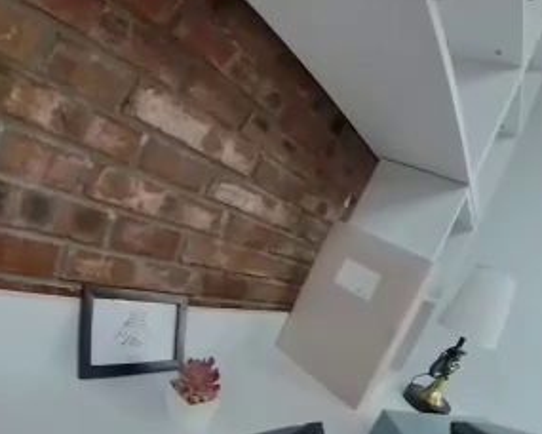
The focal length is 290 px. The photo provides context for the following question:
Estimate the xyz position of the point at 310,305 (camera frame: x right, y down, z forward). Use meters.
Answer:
(0.078, 0.185, 0.592)

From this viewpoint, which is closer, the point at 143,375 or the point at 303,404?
the point at 143,375

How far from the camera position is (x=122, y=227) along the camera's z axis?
0.448 metres

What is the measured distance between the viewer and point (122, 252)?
456mm

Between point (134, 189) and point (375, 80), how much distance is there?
1.231ft

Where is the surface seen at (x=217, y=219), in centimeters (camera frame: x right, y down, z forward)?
(-9.5, 0.4, 54.9)

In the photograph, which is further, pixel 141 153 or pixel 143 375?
pixel 141 153

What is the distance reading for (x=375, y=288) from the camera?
496 millimetres

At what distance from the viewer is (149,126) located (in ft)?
1.411

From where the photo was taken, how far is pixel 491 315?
464 millimetres

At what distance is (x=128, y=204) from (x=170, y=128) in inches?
4.82

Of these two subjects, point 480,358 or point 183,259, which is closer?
point 183,259

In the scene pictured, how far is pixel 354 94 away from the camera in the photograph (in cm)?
46.7

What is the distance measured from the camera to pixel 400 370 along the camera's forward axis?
700 millimetres

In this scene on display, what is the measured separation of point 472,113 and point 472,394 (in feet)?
3.275

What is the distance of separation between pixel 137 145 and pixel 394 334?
500 mm

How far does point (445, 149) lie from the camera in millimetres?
438

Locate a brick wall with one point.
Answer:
(101, 118)
